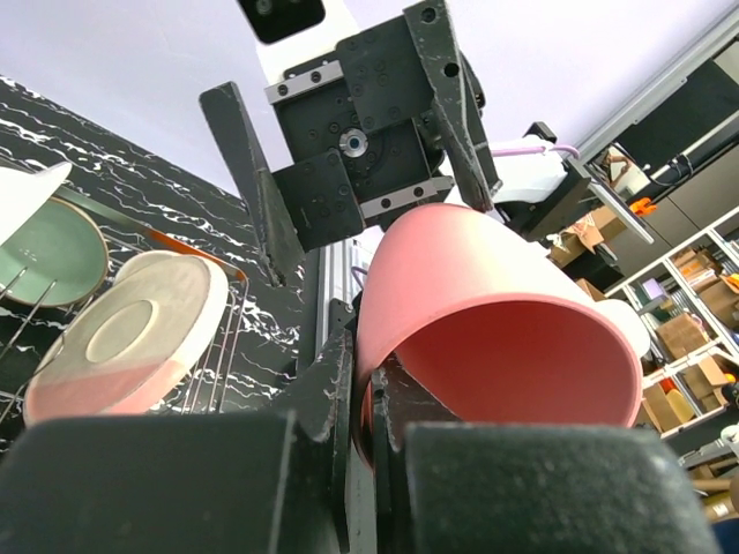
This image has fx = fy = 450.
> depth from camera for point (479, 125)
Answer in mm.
239 mm or so.
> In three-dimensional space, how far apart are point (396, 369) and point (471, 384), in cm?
Looks like 7.2 cm.
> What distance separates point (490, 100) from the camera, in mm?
Estimated at 792 mm.
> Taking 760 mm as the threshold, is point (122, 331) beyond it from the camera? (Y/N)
N
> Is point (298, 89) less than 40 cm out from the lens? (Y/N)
Y
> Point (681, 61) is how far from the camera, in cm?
The camera is 75.7 cm from point (681, 61).
